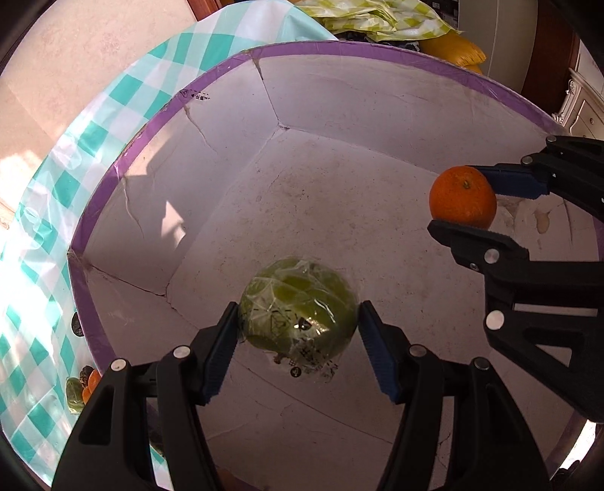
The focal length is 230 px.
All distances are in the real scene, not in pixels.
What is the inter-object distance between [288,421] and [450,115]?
251mm

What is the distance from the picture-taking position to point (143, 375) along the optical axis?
62 millimetres

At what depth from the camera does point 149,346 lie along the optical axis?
0.356 ft

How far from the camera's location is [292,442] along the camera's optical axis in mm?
94

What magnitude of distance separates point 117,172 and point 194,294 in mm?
128

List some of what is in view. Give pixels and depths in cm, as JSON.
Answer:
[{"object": "green fruit", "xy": [298, 306], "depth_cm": 9.1}, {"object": "white box", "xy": [340, 125], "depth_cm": 21.5}]

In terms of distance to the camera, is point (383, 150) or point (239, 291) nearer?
point (239, 291)

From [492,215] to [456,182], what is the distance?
0.03m

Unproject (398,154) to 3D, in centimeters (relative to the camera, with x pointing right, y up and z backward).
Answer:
(9.8, 9.5, -20.7)

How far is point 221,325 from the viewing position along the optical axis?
0.09 m

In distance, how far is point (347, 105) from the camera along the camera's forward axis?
0.619ft

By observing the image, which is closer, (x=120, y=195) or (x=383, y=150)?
(x=120, y=195)

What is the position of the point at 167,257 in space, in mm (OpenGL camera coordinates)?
(-128, -8, -197)

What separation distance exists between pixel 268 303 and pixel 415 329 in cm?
12.2

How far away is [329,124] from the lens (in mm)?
221

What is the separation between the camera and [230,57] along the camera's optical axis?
0.16 meters

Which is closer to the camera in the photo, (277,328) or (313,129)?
(277,328)

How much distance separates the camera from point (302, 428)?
113 mm
